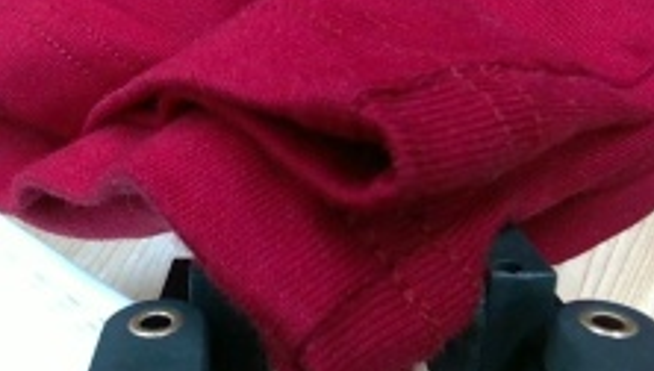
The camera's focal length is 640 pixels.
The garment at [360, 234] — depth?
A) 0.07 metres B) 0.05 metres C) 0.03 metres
A) 0.07 metres
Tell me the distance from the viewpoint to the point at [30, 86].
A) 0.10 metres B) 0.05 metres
A) 0.10 metres
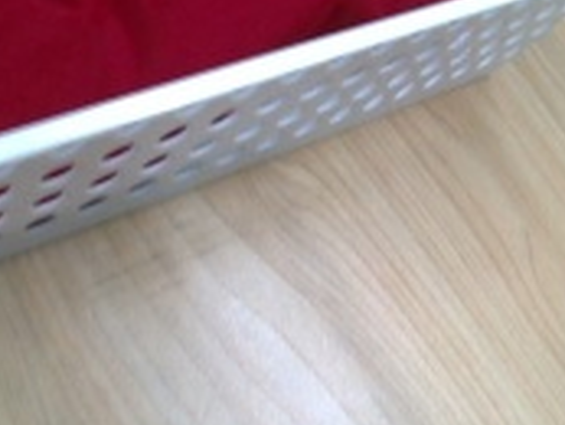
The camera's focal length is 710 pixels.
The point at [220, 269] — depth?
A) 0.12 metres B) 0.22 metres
B) 0.22 metres
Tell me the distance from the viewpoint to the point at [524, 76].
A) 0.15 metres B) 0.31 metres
B) 0.31 metres
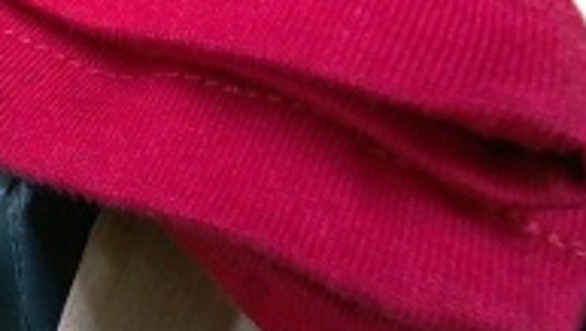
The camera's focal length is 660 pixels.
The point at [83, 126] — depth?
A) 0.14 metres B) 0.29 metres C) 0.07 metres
C) 0.07 metres
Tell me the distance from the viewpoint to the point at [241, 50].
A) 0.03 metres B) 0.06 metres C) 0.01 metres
B) 0.06 metres
